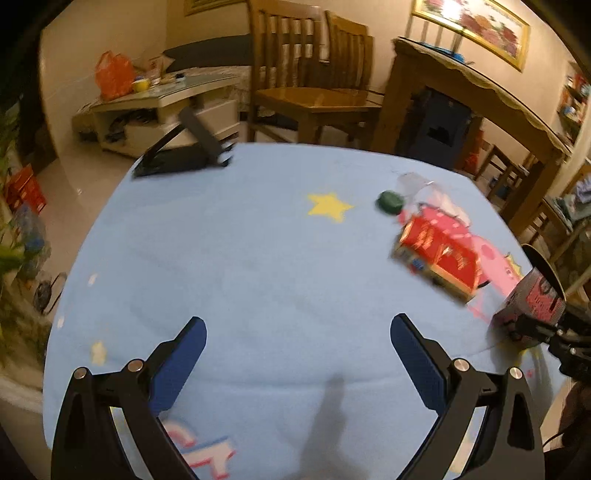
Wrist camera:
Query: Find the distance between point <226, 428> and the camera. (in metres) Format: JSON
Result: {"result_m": 0.101}
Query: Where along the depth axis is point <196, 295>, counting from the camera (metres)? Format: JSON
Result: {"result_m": 0.155}
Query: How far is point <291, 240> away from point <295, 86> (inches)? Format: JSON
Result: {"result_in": 43.2}
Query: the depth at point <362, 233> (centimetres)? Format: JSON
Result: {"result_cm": 21.4}
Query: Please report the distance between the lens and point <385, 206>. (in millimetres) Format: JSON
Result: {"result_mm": 239}
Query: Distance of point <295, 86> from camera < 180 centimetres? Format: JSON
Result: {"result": true}
